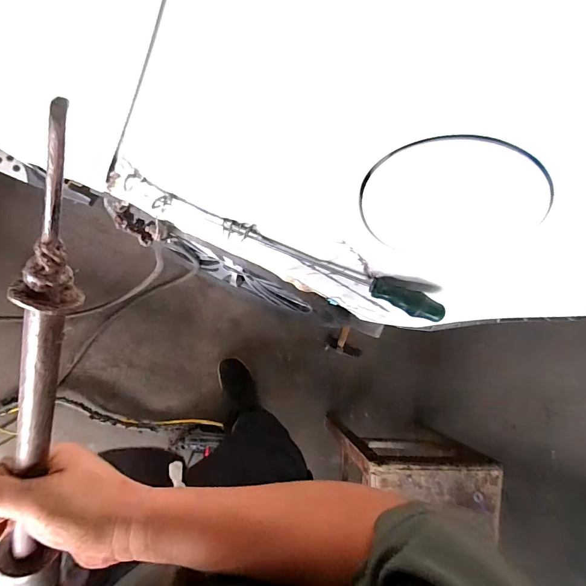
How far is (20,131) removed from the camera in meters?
1.078

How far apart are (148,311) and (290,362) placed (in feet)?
1.869

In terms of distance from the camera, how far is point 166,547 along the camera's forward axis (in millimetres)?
279

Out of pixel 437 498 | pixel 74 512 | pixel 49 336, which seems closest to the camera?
pixel 49 336

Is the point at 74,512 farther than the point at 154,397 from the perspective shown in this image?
No

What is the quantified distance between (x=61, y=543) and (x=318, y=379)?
1188 mm

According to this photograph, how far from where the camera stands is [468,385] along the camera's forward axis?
1638 millimetres

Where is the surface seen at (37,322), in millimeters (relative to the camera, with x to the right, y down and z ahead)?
(-157, 18, 224)

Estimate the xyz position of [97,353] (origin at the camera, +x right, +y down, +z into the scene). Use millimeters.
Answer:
(-726, 226, 1350)

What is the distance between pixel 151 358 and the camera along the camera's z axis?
1.378 metres

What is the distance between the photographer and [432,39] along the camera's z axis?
0.458 m

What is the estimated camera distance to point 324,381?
4.610ft

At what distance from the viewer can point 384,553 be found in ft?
0.837

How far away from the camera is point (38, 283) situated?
0.209m

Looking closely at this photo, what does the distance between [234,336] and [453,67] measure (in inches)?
44.43

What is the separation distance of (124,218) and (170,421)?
0.922 m

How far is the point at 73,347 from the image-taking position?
1248 millimetres

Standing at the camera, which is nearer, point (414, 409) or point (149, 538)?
point (149, 538)

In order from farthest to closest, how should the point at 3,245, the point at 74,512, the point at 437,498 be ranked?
the point at 3,245 → the point at 437,498 → the point at 74,512

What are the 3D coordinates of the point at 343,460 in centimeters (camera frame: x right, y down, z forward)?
(16.4, 53.9, 116.7)

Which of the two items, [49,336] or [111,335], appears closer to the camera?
[49,336]

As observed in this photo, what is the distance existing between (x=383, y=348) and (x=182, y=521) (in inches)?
50.89

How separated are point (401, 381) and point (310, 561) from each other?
1286 millimetres
